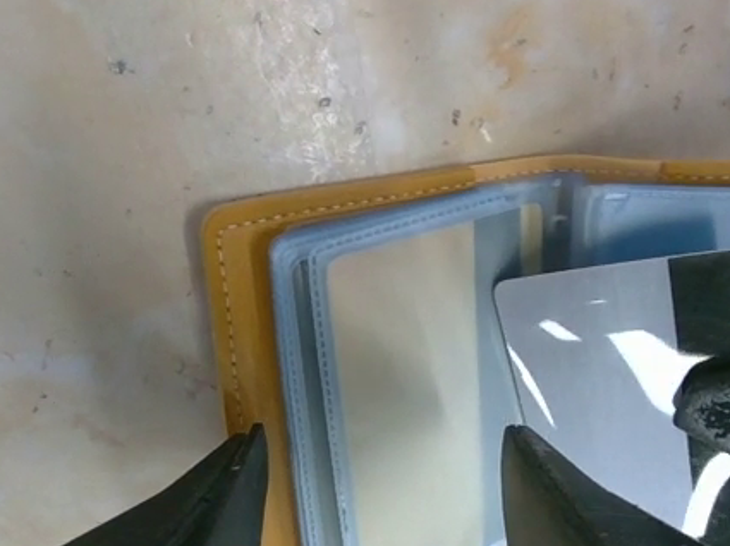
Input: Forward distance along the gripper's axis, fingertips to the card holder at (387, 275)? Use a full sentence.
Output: The approach depth from the fingertips to the card holder at (387, 275) is about 2.6cm.
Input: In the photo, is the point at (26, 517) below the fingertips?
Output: Yes.
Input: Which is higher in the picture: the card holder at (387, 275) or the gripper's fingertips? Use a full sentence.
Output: The card holder at (387, 275) is higher in the picture.
